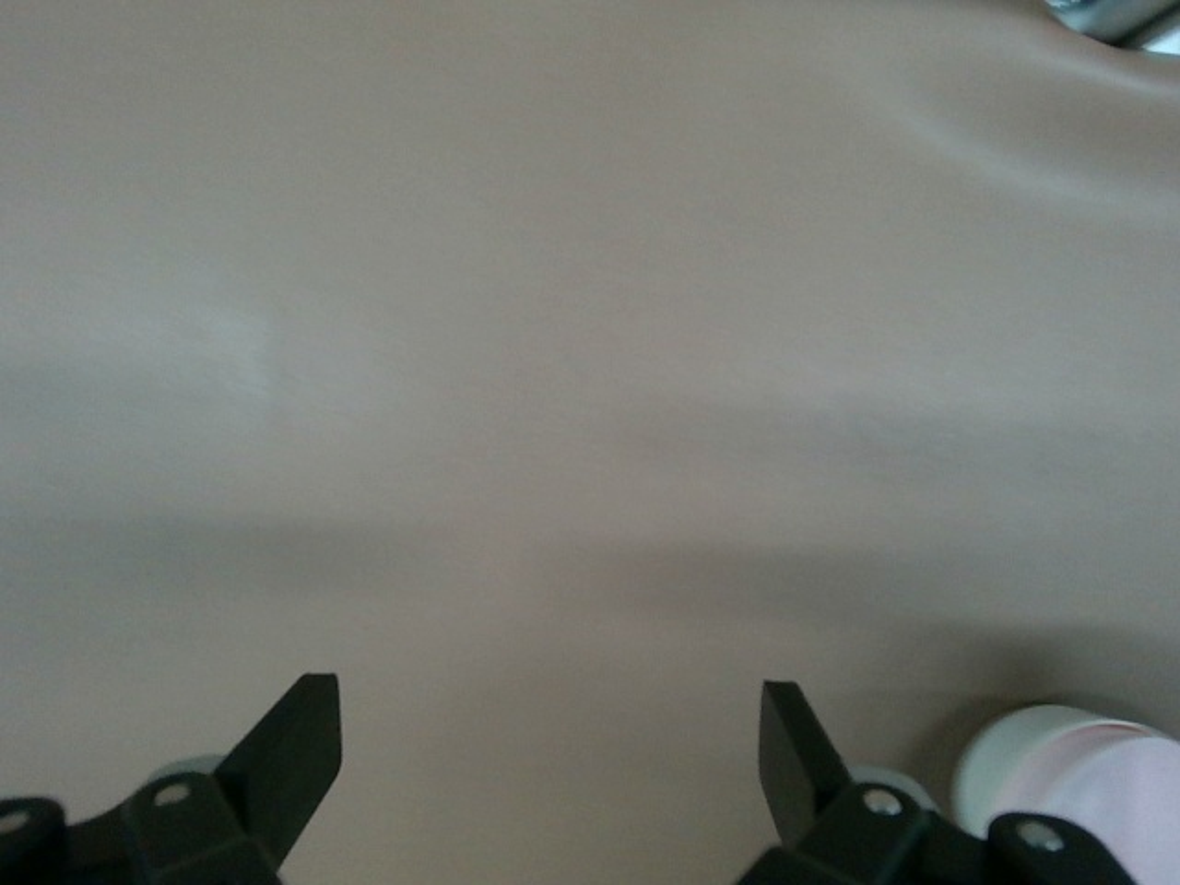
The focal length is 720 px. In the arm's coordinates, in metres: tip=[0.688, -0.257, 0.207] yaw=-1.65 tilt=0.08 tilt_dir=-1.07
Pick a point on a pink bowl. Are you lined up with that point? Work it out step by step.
Pink bowl: at (1129, 812)
Where the gripper would land: (548, 555)
Offset right in the image: about 0.277 m
Offset up in the image: about -0.123 m
Image right, in the arm's axes = (cos(yaw), sin(yaw)) = (cos(-1.65), sin(-1.65)) = (-0.079, -0.997)
Image up, in the arm's axes = (-sin(yaw), cos(yaw)) = (0.997, -0.079)
Move = offset right * image right + offset up * image up = 0.277 * (-0.079, -0.997) + (-0.123) * (0.997, -0.079) = (-0.145, -0.266) m
New position = tip + move = (0.688, -0.257) + (-0.145, -0.266) = (0.543, -0.523) m
Distance to move = sqrt((-0.145)^2 + (-0.266)^2) = 0.303 m
Lined up (within 0.02 m)? 0.303 >= 0.02, so no
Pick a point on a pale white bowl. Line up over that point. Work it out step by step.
Pale white bowl: at (1018, 747)
Where the gripper would land: (548, 555)
Offset right in the image: about 0.238 m
Offset up in the image: about -0.102 m
Image right, in the arm's axes = (cos(yaw), sin(yaw)) = (cos(-1.65), sin(-1.65)) = (-0.079, -0.997)
Image up, in the arm's axes = (-sin(yaw), cos(yaw)) = (0.997, -0.079)
Move = offset right * image right + offset up * image up = 0.238 * (-0.079, -0.997) + (-0.102) * (0.997, -0.079) = (-0.120, -0.229) m
New position = tip + move = (0.688, -0.257) + (-0.120, -0.229) = (0.568, -0.486) m
Distance to move = sqrt((-0.120)^2 + (-0.229)^2) = 0.259 m
Already lined up (within 0.02 m)? 0.259 >= 0.02, so no
